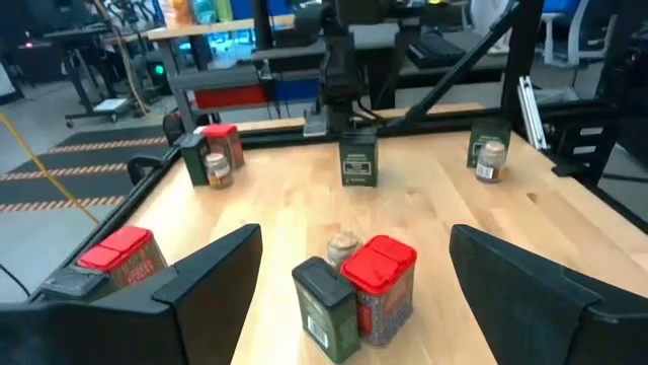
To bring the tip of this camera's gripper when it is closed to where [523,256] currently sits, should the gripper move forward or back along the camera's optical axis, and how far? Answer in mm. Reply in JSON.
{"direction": "back", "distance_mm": 30}

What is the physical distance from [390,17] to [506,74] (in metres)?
0.405

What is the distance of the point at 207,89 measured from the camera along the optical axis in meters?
2.394

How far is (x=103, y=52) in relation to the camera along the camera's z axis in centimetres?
407.6

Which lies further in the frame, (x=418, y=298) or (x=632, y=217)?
(x=632, y=217)

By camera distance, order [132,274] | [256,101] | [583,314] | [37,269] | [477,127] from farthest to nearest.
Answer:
[256,101] → [37,269] → [477,127] → [132,274] → [583,314]

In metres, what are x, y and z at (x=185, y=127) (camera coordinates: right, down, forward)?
(-1.084, -0.451, 2.518)

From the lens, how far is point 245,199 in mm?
555

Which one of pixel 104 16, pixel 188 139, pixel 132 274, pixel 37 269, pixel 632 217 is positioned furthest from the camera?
pixel 104 16

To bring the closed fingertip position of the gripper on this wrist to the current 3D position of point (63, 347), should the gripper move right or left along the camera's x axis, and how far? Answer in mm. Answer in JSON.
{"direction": "left", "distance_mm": 39}

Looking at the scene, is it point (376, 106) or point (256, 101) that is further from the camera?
point (256, 101)

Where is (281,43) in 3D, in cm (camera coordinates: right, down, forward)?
(-13.8, -43.9, 100.7)

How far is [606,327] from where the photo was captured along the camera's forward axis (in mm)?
54

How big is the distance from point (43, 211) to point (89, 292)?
2.651 metres

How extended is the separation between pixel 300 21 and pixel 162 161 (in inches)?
16.77

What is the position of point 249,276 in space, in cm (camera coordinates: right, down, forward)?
(-2.2, 2.5, 9.2)

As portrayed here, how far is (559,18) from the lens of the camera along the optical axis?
2.393 meters

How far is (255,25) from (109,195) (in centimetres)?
200.2

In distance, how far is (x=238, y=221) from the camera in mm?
502

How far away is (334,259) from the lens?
1.163 ft

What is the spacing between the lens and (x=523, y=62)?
25.13 inches

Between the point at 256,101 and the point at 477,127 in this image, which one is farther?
the point at 256,101

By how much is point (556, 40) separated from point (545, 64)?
201mm

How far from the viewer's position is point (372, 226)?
1.514 feet

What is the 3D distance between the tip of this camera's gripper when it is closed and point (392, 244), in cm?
20.8

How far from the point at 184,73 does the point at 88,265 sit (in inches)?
91.77

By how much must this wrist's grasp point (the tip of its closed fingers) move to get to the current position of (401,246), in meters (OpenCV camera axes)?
(0.059, 0.038, 0.195)
